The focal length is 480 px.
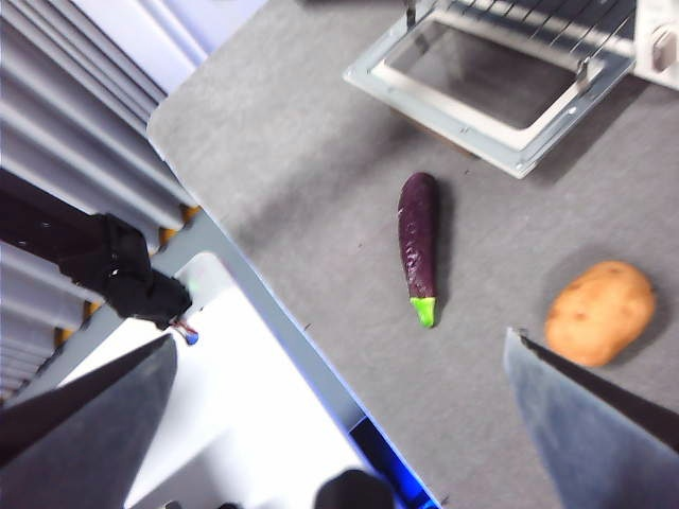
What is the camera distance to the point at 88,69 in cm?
133.2

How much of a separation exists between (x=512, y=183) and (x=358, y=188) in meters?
0.18

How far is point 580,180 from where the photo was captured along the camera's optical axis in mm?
469

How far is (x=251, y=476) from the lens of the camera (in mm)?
475

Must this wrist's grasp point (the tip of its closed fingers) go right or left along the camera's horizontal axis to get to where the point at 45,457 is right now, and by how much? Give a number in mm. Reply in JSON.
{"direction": "left", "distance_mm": 49}

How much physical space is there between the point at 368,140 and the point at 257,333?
0.907 feet

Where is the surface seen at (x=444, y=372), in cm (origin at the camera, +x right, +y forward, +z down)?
(8.9, 44.3, 11.1)

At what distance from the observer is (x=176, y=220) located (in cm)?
181.3

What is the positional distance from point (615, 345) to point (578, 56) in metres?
0.30

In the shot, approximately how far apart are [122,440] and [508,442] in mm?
366

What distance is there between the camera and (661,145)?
451mm

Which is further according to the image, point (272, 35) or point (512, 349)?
point (272, 35)

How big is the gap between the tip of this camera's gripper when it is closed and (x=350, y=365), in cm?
36.2

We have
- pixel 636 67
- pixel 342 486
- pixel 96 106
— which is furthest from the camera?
pixel 96 106

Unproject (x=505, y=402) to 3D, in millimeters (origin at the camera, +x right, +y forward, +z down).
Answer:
(135, 411, 129)

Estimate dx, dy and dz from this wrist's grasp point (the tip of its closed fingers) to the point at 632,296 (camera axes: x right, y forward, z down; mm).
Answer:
(212, 224, 7)

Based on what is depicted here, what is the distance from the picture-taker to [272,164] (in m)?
0.66

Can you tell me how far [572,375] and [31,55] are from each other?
1564 millimetres

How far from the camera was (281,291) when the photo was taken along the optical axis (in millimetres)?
561

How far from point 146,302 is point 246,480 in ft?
0.74

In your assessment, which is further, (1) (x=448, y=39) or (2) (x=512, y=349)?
(1) (x=448, y=39)

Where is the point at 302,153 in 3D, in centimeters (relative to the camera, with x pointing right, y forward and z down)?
(-6.1, 64.7, -13.5)

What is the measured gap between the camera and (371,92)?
586 millimetres

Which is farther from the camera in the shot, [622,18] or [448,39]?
[448,39]

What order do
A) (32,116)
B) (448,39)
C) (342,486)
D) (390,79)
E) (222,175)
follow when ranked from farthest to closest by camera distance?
(32,116) → (222,175) → (448,39) → (390,79) → (342,486)

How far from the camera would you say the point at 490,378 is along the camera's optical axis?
1.392ft

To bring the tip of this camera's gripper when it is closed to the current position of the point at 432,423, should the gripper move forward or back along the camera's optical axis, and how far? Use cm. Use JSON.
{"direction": "forward", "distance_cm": 29.4}
